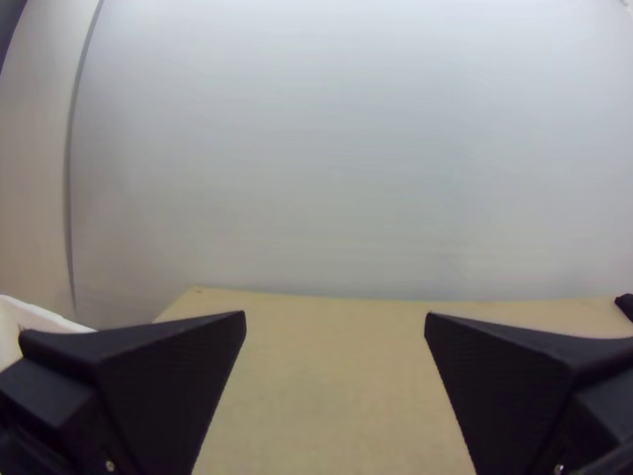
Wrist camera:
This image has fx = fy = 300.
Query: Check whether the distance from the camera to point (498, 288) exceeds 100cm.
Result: No.
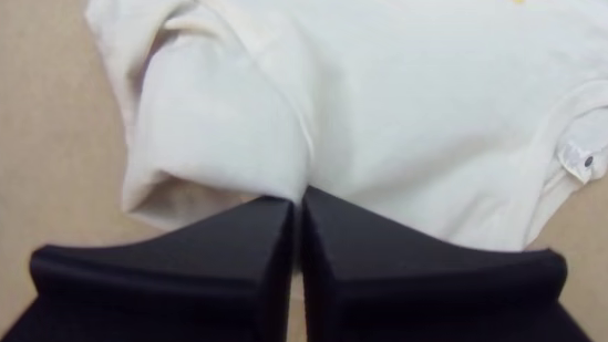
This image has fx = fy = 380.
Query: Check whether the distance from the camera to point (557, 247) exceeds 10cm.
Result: Yes.
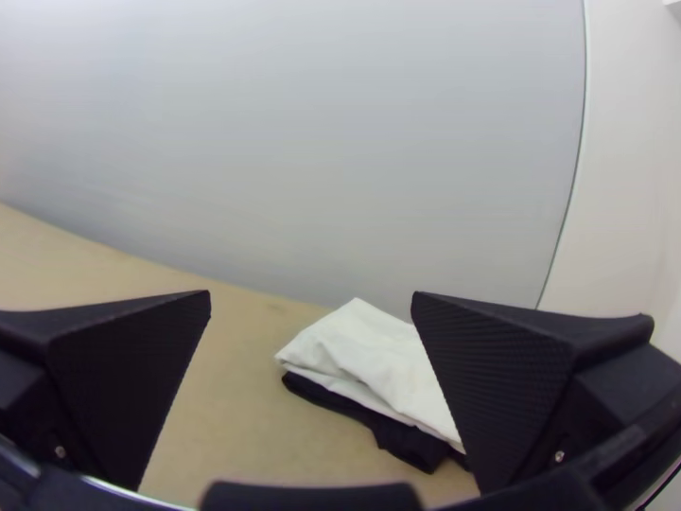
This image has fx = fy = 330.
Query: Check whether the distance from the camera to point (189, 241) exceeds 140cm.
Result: No.
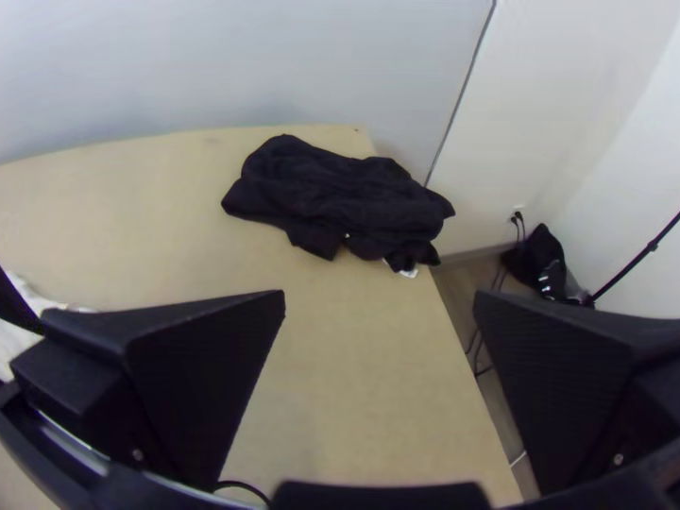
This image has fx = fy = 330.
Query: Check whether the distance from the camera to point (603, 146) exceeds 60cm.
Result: Yes.
